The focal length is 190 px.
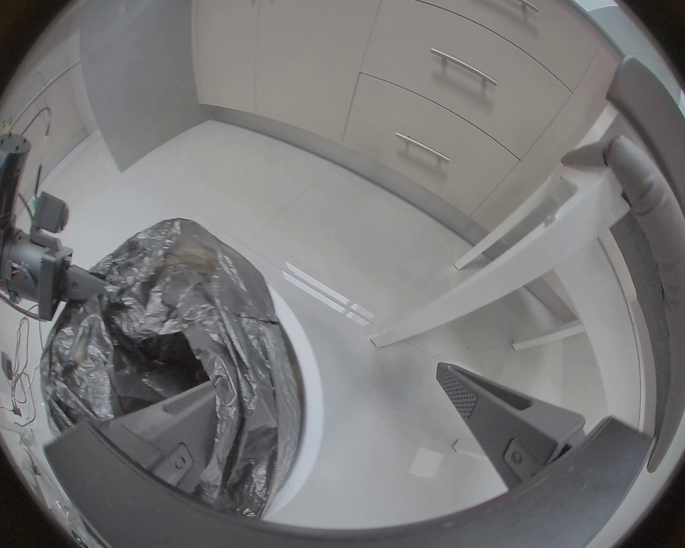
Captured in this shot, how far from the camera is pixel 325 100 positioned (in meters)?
0.426

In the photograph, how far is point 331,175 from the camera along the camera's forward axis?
2.003 ft

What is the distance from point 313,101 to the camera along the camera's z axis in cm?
44.3

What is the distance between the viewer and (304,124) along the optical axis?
0.516 metres

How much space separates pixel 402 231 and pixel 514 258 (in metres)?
0.464

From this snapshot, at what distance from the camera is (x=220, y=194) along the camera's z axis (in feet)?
1.582

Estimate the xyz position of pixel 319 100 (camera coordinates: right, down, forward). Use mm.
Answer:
(-67, -507, 434)

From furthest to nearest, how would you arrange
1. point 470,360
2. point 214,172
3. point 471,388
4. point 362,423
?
point 214,172 → point 470,360 → point 362,423 → point 471,388

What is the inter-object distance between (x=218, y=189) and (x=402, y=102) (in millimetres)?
566

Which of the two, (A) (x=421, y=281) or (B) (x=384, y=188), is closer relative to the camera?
(A) (x=421, y=281)

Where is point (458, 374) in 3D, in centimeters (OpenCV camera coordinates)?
(5.3, 4.6, 7.3)

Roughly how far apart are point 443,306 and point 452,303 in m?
0.015

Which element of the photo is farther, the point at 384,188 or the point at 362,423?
the point at 384,188

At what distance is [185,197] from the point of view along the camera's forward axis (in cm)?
45.1

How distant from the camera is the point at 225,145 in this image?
0.593m

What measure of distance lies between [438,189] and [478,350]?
471mm

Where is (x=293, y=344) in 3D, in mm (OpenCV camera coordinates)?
(-36, 50, 130)

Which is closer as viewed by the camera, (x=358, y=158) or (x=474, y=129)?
(x=474, y=129)

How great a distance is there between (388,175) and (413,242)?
249mm

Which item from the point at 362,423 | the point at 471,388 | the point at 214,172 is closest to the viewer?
the point at 471,388

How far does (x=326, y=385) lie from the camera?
1.097ft

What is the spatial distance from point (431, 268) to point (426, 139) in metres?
0.355

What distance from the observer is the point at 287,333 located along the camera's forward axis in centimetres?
13.1
